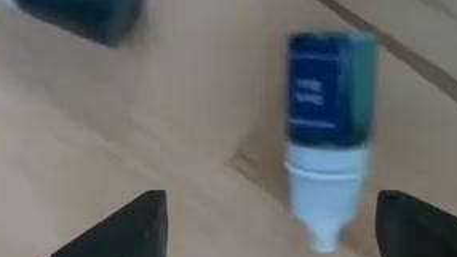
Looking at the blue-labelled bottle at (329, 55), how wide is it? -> 1.7 cm
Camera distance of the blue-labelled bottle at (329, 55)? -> 10.3 cm
